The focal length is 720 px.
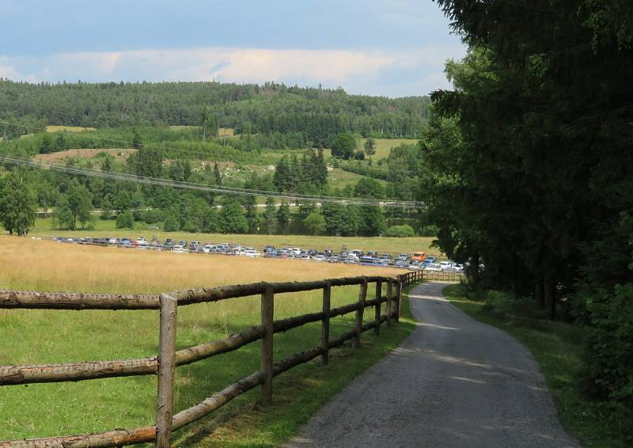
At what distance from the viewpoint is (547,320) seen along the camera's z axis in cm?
2494

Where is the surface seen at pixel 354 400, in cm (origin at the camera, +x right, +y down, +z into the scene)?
(46, 212, 866)

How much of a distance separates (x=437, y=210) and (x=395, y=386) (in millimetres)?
31880

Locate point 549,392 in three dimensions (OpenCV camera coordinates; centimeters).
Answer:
(337, 244, 1039)

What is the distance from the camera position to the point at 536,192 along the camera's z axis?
17031mm

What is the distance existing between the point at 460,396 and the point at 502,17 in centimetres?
698

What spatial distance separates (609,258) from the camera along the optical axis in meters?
9.61

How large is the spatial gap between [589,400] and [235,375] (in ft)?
15.6

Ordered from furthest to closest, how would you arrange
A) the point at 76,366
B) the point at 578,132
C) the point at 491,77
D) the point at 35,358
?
1. the point at 491,77
2. the point at 578,132
3. the point at 35,358
4. the point at 76,366

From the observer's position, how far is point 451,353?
14414 mm

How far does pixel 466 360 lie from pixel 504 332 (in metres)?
9.15

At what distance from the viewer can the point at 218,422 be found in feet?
23.0

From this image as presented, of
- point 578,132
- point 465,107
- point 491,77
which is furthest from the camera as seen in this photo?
point 491,77

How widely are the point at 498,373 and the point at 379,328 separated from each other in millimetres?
4515

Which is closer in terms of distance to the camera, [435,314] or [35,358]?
[35,358]

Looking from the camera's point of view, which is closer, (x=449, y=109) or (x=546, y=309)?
(x=449, y=109)

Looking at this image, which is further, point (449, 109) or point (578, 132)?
point (449, 109)

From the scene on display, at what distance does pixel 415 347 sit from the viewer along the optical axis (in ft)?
48.4

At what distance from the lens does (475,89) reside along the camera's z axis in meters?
16.3

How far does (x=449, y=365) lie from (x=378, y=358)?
1.25m

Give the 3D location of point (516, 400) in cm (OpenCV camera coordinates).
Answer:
(266, 235, 957)

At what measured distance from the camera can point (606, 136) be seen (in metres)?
11.1

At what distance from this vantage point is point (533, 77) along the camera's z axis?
542 inches
